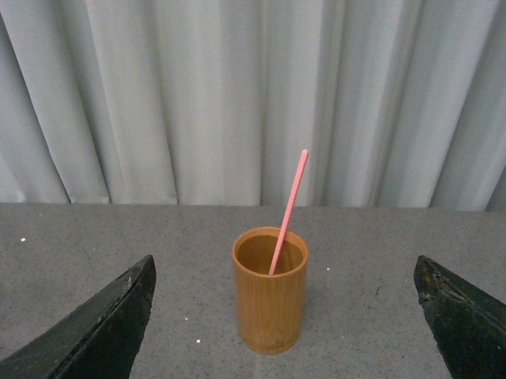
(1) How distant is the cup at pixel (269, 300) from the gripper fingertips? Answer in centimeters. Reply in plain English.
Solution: The gap is 24.0 cm.
